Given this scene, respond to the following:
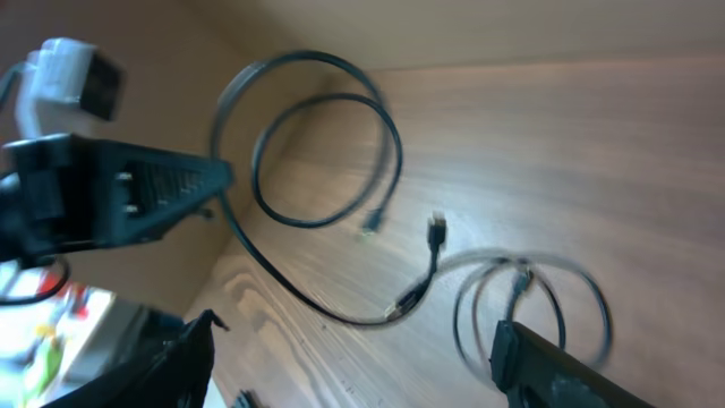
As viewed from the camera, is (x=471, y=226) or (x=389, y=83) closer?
(x=471, y=226)

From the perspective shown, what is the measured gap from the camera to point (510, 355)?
86mm

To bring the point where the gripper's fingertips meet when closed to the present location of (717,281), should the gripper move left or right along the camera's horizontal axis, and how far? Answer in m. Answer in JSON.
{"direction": "right", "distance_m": 0.332}

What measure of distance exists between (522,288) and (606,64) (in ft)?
1.112

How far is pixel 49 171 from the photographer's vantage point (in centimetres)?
20.0

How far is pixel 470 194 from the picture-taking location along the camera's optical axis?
1.835 ft

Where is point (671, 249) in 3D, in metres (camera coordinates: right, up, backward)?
(0.318, -0.047, -0.370)

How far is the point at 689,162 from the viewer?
393 mm

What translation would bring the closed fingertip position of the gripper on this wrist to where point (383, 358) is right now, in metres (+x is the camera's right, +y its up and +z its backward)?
(0.036, -0.190, -0.435)

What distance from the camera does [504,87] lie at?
612 millimetres

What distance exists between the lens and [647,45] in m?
0.471

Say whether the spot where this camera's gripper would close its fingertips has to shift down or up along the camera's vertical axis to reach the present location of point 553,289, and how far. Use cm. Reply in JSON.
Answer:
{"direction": "down", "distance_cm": 6.5}

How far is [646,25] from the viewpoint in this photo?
0.448 metres

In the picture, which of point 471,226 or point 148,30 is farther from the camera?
point 148,30

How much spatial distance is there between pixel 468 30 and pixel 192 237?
79.7 cm

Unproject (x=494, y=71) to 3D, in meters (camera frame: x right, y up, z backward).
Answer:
(0.239, 0.231, -0.644)

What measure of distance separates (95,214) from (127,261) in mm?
775

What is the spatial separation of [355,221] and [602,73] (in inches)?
17.86

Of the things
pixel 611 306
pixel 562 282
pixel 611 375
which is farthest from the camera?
pixel 562 282

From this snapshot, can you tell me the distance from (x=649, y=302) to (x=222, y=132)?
900 mm

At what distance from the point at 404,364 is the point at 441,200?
0.831 feet

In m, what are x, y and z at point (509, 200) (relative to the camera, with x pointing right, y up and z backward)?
(0.211, 0.004, -0.514)

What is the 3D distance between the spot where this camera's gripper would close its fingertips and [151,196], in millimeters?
194

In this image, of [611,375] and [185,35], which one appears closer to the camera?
[611,375]

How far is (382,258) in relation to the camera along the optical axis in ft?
2.027

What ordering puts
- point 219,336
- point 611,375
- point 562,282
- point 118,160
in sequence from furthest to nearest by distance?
point 219,336
point 562,282
point 611,375
point 118,160

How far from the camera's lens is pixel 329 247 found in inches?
28.38
